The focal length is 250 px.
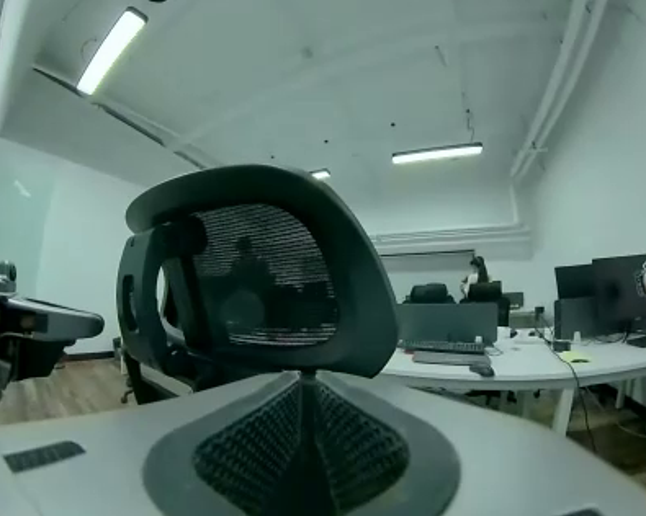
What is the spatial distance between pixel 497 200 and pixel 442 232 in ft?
3.817

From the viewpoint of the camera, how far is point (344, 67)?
7.436 ft

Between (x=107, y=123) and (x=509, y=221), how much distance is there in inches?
264.37

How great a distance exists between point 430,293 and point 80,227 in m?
4.412

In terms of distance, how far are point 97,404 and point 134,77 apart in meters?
3.688

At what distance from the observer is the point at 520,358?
993 mm

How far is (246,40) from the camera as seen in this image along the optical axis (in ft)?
6.496

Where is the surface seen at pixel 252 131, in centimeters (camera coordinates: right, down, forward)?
(-110.5, -202.5, 356.1)

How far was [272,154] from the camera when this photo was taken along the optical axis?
421.8 cm

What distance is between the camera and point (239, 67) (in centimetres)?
233.9

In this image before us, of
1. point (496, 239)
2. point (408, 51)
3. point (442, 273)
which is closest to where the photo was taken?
point (408, 51)

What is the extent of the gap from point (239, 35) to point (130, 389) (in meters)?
3.792

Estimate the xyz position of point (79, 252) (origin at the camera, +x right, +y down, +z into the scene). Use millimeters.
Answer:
(-3239, -48, 2433)

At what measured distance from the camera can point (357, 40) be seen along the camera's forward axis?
202.3 cm

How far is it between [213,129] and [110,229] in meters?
2.211

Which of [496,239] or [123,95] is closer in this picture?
[123,95]

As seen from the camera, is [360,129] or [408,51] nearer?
[408,51]

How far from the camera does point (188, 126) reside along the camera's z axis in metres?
3.311

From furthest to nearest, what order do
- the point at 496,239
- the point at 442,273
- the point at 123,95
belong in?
the point at 442,273 > the point at 496,239 > the point at 123,95

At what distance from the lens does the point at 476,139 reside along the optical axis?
3.459m

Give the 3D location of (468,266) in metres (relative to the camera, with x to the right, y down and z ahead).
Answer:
(2.757, 0.184, 4.355)

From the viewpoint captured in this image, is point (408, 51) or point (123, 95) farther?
point (123, 95)

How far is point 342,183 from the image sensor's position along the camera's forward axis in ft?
16.604
